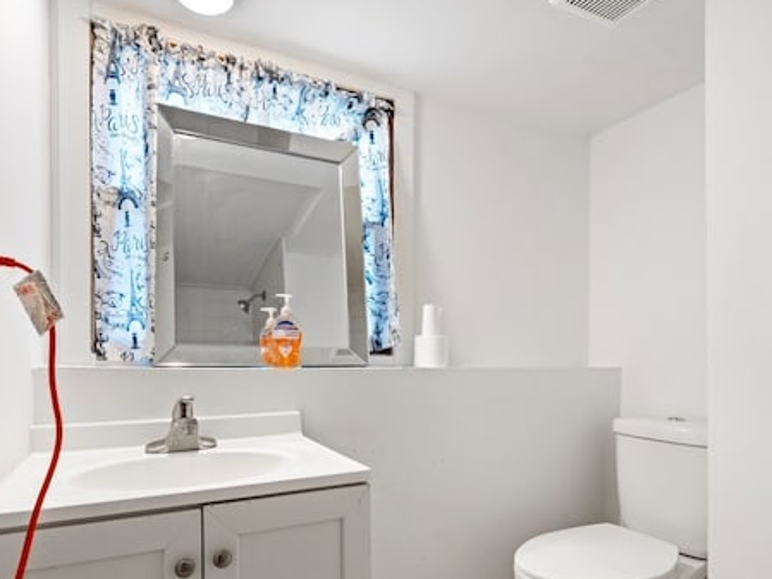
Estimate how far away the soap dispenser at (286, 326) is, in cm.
146.9
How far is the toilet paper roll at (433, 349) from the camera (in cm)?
171.0
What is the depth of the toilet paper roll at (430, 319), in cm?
172.7
